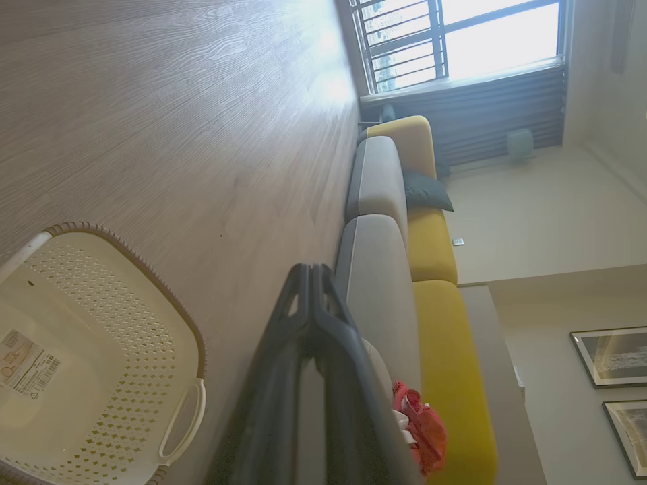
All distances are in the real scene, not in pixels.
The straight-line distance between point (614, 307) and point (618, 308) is 1 in.
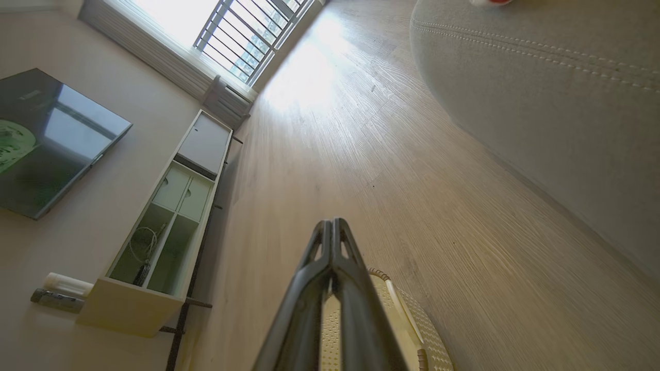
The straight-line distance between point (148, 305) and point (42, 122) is 59 in.
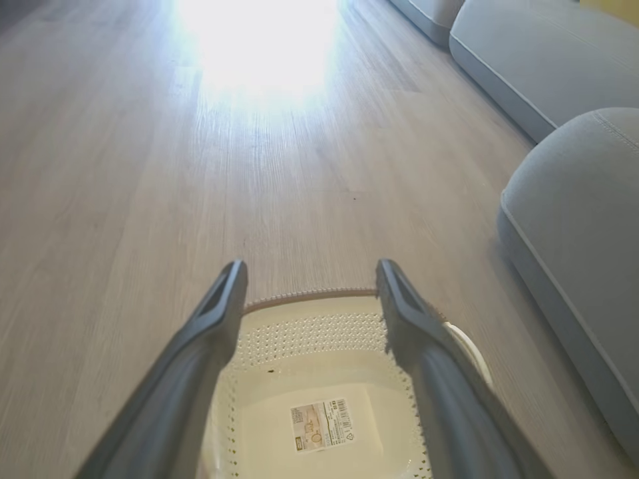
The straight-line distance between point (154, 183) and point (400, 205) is 22 in.
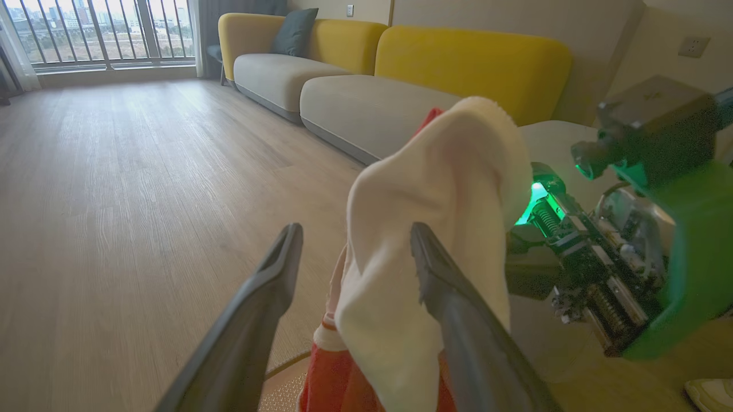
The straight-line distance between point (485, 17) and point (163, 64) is 128 in.
